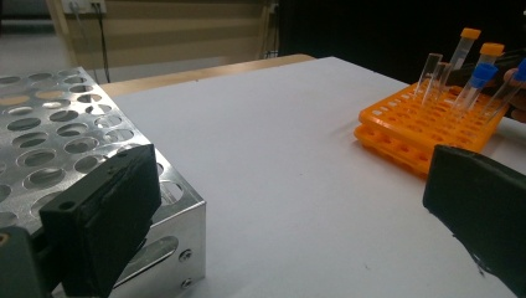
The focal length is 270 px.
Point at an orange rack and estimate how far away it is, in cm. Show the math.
Pixel: (406, 126)
Edge pixels: (384, 99), (481, 150)
Size in the image = √((481 − 384)² + (150 − 99)²) = 110 px
Physical size ≈ 12.4 cm
Depth = focal length × physical size / size in the image = 270 × 12.4 / 110 = 30.4 cm
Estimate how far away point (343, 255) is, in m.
0.21
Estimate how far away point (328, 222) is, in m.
0.24
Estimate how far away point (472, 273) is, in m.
0.21
